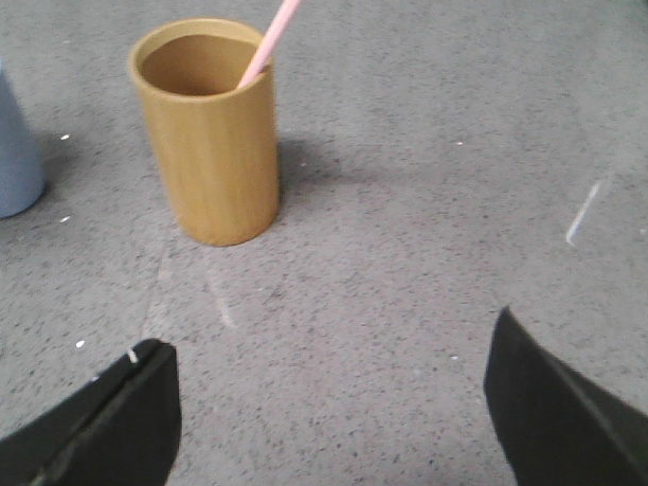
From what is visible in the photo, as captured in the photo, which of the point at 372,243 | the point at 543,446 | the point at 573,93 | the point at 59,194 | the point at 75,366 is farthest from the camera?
the point at 573,93

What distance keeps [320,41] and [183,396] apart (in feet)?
1.253

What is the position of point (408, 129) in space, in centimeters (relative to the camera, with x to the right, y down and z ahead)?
(7.4, -10.0, 45.7)

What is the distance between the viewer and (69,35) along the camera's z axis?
1.762 ft

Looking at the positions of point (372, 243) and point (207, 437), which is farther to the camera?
point (372, 243)

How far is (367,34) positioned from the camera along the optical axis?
1.791 feet

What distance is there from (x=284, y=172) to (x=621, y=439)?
0.369 m

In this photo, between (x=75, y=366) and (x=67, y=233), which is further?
(x=67, y=233)

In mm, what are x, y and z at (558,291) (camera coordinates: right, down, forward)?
(159, 33, 360)

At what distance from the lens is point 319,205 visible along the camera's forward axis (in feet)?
1.322

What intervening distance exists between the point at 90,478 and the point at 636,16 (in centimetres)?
68.3

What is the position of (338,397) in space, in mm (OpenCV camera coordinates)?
(8, 92, 314)

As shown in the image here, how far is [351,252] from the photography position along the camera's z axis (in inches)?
14.83

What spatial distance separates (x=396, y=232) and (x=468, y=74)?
213 mm

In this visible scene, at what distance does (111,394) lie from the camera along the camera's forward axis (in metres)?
0.088

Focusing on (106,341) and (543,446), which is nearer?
(543,446)

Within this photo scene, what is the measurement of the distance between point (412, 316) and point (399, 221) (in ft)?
0.263

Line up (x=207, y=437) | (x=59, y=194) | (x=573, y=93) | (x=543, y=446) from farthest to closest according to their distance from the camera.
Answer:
(x=573, y=93) > (x=59, y=194) > (x=207, y=437) > (x=543, y=446)

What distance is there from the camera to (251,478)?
0.288 metres

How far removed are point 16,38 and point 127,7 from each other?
0.118 metres

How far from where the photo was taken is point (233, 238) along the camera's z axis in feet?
1.217

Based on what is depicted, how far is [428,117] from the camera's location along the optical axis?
46.7 cm

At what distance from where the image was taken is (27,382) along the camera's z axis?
0.318 m
